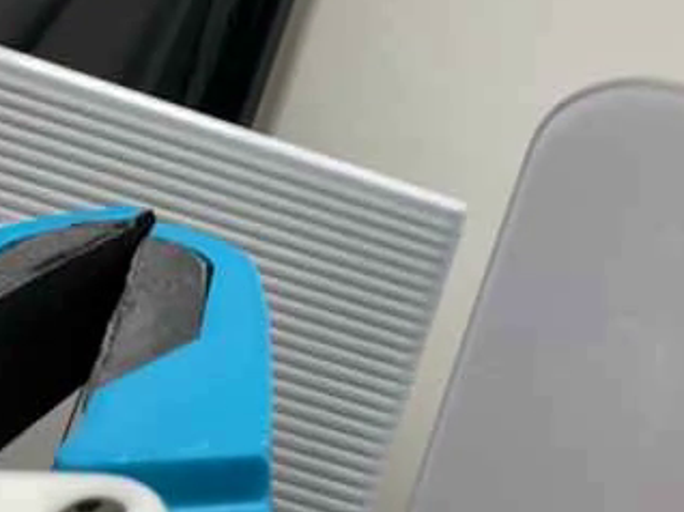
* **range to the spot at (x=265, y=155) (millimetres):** 477
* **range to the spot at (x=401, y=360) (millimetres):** 493
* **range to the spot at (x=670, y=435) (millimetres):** 336
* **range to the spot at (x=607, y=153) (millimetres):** 348
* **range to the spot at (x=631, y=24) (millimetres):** 934
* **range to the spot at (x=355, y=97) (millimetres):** 1072
